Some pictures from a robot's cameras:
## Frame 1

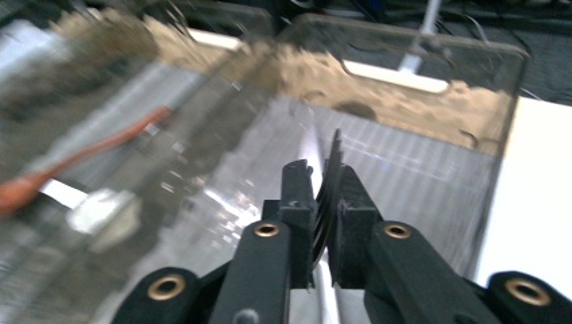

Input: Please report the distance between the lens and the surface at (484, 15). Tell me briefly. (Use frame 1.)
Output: I'd say 138.5 cm.
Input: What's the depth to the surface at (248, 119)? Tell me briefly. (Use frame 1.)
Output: 24.3 cm from the camera.
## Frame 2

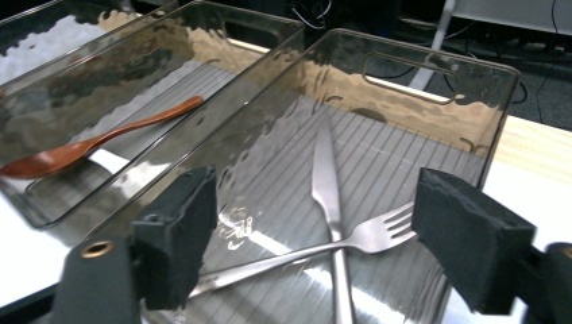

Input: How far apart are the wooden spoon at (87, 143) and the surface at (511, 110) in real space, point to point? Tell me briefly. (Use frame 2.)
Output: About 148.8 cm apart.
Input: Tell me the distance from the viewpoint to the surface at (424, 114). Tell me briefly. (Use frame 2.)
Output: 27.0 cm.
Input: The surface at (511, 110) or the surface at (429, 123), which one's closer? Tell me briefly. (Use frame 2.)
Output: That would be the surface at (429, 123).
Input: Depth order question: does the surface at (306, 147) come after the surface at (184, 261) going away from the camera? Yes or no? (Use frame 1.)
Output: Yes.
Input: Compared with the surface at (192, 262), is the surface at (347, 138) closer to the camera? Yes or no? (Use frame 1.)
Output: No.
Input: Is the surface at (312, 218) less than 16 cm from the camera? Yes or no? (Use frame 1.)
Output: Yes.
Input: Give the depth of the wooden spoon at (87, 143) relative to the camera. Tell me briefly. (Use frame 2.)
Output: Approximately 26.9 cm.
